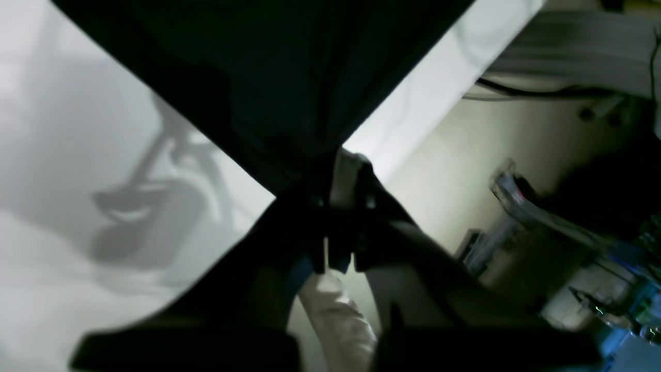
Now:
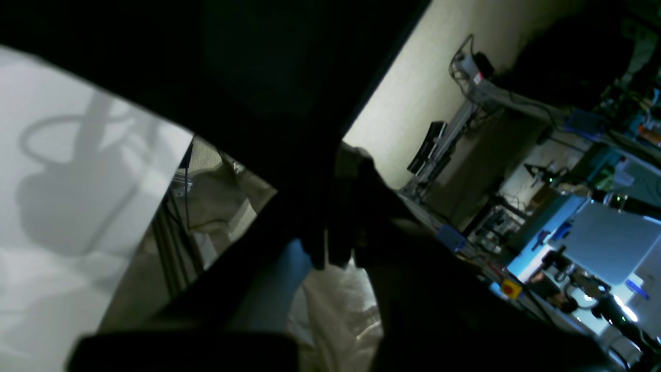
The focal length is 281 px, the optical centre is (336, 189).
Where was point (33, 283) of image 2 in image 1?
hidden
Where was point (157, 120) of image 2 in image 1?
hidden
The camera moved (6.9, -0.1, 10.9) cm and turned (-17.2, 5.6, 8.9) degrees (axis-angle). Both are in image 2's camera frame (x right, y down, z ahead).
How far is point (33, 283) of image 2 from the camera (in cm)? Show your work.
In image 1: hidden, so can't triangulate
Estimated depth ≈ 19.5 cm
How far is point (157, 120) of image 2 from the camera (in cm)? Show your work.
In image 1: hidden, so can't triangulate
Estimated depth ≈ 18.3 cm
